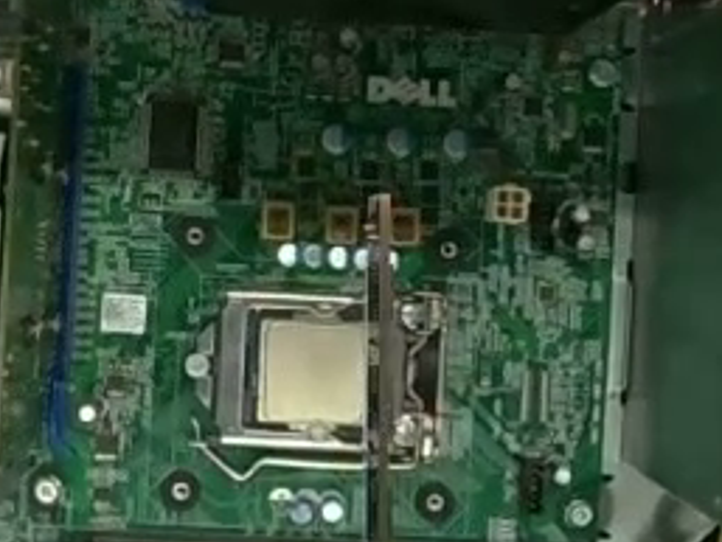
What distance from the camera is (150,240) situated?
1.067 feet

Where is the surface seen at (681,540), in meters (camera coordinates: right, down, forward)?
(0.098, 0.083, 0.350)

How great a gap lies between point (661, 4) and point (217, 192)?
0.460 ft

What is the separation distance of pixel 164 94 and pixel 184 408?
0.304 ft

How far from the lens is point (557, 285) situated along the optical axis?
336mm

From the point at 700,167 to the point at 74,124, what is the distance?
0.17m

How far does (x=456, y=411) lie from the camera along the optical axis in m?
0.33

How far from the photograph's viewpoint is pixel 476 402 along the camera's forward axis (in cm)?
33.5

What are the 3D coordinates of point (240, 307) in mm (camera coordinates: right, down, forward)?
(-35, 10, 324)

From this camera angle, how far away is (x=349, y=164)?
33.0 cm

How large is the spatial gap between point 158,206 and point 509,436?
0.12m

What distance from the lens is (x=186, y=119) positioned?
0.33m

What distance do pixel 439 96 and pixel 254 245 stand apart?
2.78 inches

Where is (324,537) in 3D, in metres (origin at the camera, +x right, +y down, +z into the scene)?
(-0.011, 0.079, 0.331)

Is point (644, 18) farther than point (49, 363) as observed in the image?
Yes

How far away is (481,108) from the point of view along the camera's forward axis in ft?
1.09

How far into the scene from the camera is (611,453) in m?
0.35

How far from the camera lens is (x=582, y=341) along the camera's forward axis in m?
0.34

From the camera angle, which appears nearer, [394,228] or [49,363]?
[49,363]

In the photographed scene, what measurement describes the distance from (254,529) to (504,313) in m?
0.10

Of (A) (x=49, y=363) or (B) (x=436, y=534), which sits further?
(B) (x=436, y=534)
